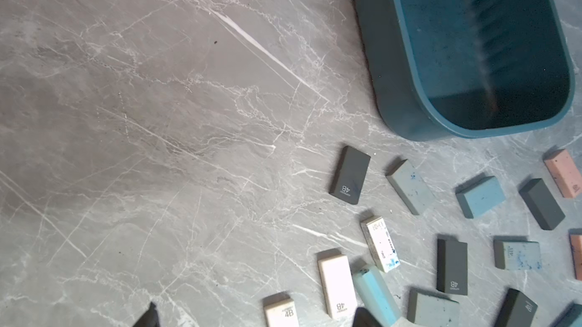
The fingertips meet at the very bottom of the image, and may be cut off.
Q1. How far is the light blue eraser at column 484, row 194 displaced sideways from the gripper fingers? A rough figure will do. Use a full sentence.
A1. Lining my fingers up with the light blue eraser at column 484, row 194 takes a sideways move of 22cm to the right.

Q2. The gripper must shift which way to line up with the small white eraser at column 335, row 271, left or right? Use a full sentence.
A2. To reach the small white eraser at column 335, row 271, the hand has to go right.

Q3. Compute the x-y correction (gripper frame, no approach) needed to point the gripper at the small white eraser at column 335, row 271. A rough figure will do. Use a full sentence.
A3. The alignment correction needed for the small white eraser at column 335, row 271 in gripper coordinates is 7cm to the right and 9cm down.

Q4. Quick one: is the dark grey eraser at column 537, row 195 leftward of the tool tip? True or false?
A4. False.

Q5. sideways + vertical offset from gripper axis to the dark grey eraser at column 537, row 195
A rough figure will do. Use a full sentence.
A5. The sideways and vertical offset from the gripper's axis to the dark grey eraser at column 537, row 195 is 29cm to the right and 7cm down.

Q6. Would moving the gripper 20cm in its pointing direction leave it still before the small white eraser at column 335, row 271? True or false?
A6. False.

